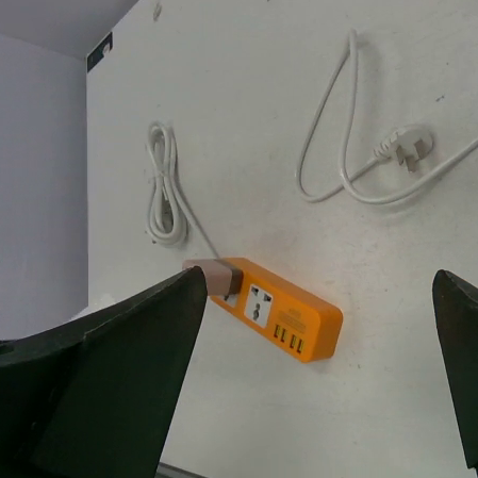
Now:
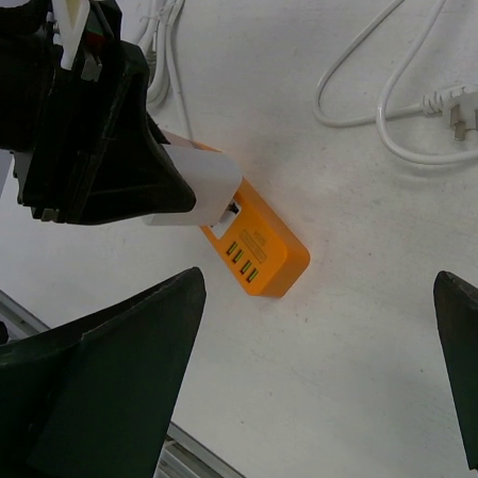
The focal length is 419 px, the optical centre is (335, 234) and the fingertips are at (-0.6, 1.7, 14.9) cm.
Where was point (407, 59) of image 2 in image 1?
[346, 130]
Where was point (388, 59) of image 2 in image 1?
[338, 133]
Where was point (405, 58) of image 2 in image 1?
[344, 130]
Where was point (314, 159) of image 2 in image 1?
[315, 232]
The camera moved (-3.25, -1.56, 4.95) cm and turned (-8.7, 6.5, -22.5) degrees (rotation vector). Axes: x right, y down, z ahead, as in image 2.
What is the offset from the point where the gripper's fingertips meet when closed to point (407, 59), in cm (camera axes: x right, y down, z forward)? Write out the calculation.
Same point in image 1: (346, 130)
Lens distortion: small
With the camera's turn undone = (346, 130) rotated by (8.7, -6.5, 22.5) degrees = (353, 65)
Disparity in x = 353 - 407 = -54 px
Pixels from centre = 353 - 335 = 18 px
Depth = (focal length * move right - pixels from centre * move ahead) / disparity = (419 * (-3.25) - 18 * 4.95) / (-54) = (-1361.75 - 89.1) / (-54) = -1450.85 / (-54) = 26.9 cm
Right of the camera = (x - centre x) * depth / focal length = (407 - 335) * 26.9 / 419 = 4.6 cm
Down from the camera = (y - centre y) * depth / focal length = (59 - 234) * 26.9 / 419 = -11.2 cm
From the fingertips = (right, down, depth) - fingertips = (4.6, -11.2, 26.9) - (-0.6, 1.7, 14.9) = (5.2, -12.9, 12.0) cm
Between the fingers? no
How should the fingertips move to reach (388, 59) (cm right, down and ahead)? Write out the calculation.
Same point in image 1: (338, 133)
Lens distortion: small
With the camera's turn undone = (338, 133) rotated by (8.7, -6.5, 22.5) degrees = (344, 64)
Disparity in x = 344 - 388 = -44 px
Pixels from centre = 344 - 335 = 9 px
Depth = (focal length * move right - pixels from centre * move ahead) / disparity = (419 * (-3.25) - 9 * 4.95) / (-44) = (-1361.75 - 44.55) / (-44) = -1406.3 / (-44) = 32.0 cm
Right of the camera = (x - centre x) * depth / focal length = (388 - 335) * 32.0 / 419 = 4.0 cm
Down from the camera = (y - centre y) * depth / focal length = (59 - 234) * 32.0 / 419 = -13.4 cm
From the fingertips = (right, down, depth) - fingertips = (4.0, -13.4, 32.0) - (-0.6, 1.7, 14.9) = (4.6, -15.1, 17.1) cm
Between the fingers? no
